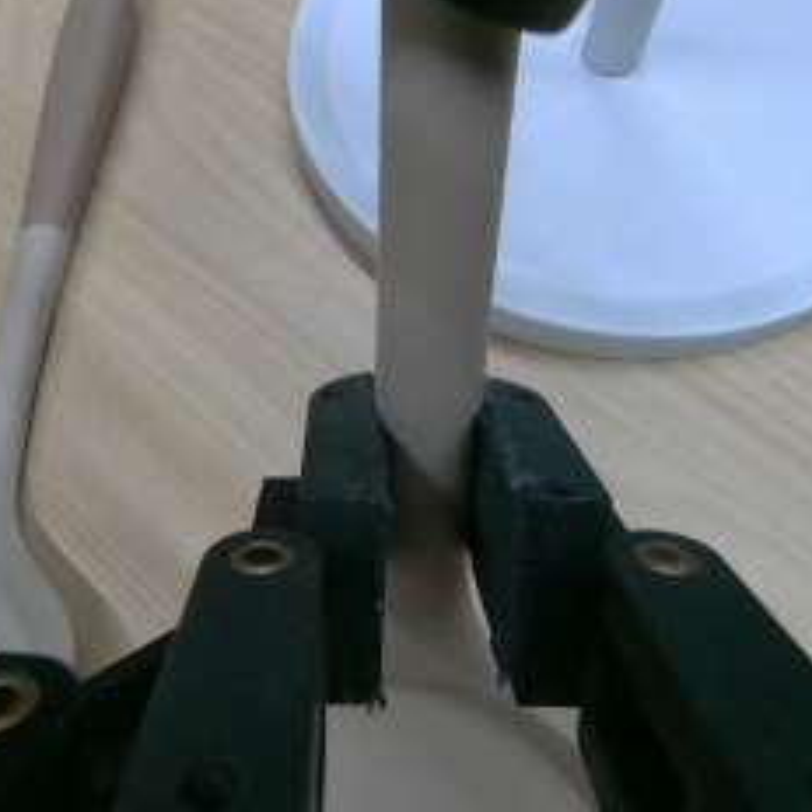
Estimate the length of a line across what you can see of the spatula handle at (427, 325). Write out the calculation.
Actual size ≈ 1.2 cm
Edges: (380, 325), (485, 327)
Apparent size = √((485 - 380)² + (327 - 325)²) = 105 px
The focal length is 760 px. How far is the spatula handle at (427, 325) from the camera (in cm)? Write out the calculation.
Depth = focal length × actual size / apparent size = 760 × 1.2 / 105 = 8.7 cm
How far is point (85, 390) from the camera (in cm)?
21.4
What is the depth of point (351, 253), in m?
0.230
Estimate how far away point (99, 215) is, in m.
0.239
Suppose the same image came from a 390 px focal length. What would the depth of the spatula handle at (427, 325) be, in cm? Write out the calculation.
Depth = focal length × actual size / apparent size = 390 × 1.2 / 105 = 4.5 cm
